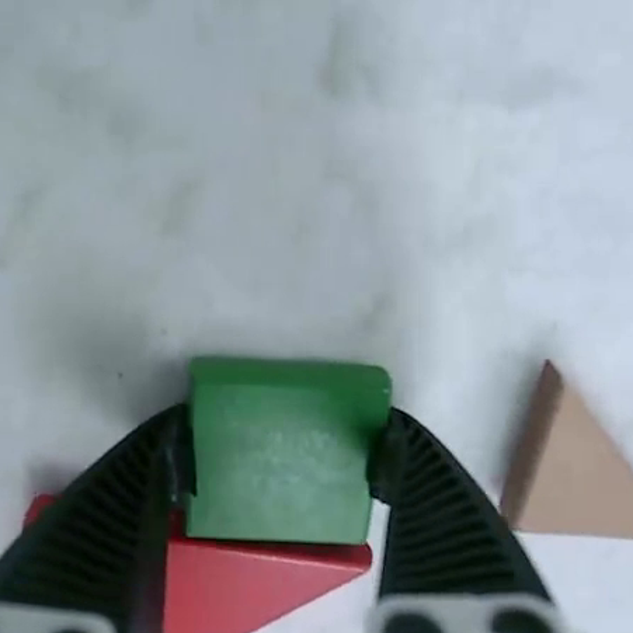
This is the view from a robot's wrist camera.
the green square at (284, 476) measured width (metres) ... 0.03
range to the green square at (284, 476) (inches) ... 5
